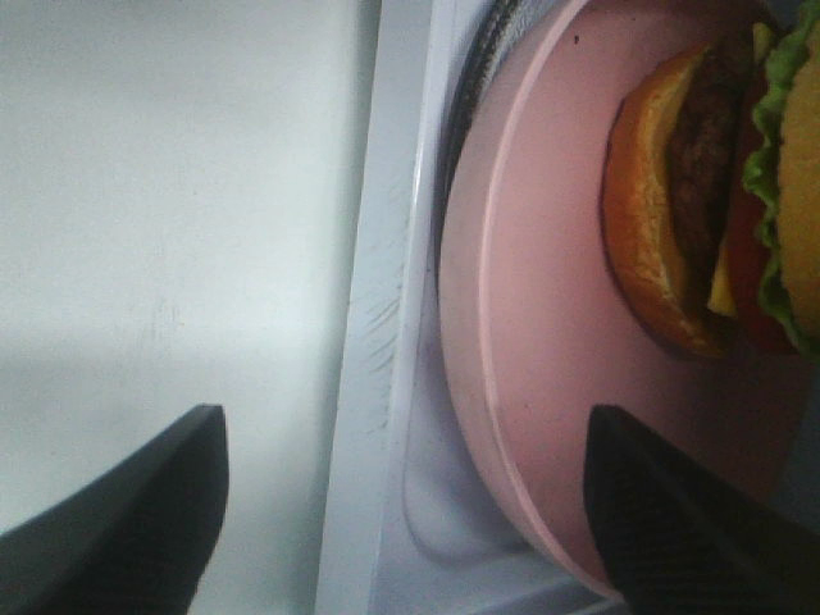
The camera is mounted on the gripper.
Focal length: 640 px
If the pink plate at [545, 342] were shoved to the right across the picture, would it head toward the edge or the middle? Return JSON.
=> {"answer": "the edge"}
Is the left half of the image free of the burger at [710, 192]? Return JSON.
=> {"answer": "yes"}
